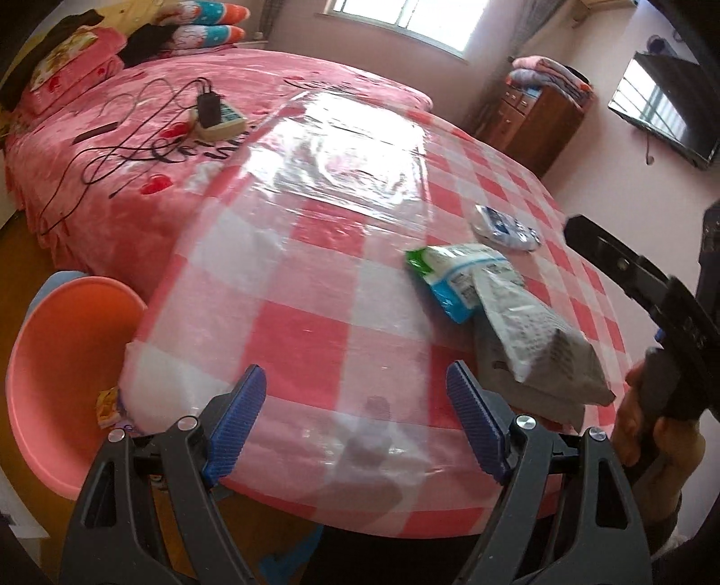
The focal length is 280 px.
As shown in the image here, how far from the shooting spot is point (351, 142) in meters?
0.32

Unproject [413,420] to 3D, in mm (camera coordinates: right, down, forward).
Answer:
(33, 72, 143)

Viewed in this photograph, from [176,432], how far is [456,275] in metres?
0.18

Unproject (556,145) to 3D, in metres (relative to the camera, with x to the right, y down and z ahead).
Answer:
(1.176, -0.873, 1.116)

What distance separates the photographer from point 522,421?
0.224 feet

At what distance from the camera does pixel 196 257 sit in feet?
0.48

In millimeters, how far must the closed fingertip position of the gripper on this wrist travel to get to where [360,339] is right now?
36

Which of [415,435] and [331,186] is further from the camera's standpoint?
[331,186]

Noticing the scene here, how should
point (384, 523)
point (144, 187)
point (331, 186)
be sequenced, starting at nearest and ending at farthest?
point (384, 523), point (331, 186), point (144, 187)

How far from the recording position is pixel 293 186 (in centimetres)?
23.2

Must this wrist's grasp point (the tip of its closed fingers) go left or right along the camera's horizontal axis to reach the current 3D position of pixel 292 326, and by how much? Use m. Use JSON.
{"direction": "left", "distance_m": 0.037}

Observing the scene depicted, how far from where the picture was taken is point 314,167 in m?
0.26

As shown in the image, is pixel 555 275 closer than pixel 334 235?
No

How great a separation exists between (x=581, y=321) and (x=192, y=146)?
0.68 metres

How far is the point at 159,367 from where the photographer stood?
11.1 cm

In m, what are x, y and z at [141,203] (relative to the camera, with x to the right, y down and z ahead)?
(-0.292, -0.123, 0.276)

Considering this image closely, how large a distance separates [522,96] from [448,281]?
189.7 cm

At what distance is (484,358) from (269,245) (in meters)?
0.17

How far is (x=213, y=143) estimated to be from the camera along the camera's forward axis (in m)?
0.42

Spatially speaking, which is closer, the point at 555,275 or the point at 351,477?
the point at 351,477

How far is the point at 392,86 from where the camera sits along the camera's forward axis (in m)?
1.15

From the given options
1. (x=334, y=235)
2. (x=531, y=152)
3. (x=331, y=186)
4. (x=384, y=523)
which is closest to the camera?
(x=384, y=523)

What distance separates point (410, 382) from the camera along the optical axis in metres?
0.16

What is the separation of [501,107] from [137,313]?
240.1 cm

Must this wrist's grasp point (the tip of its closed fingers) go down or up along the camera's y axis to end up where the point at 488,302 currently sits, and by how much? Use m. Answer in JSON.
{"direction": "up", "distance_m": 0.030}

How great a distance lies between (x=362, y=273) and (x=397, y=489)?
14.2 cm

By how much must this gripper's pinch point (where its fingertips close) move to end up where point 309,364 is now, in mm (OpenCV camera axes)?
(-25, 4, 17)
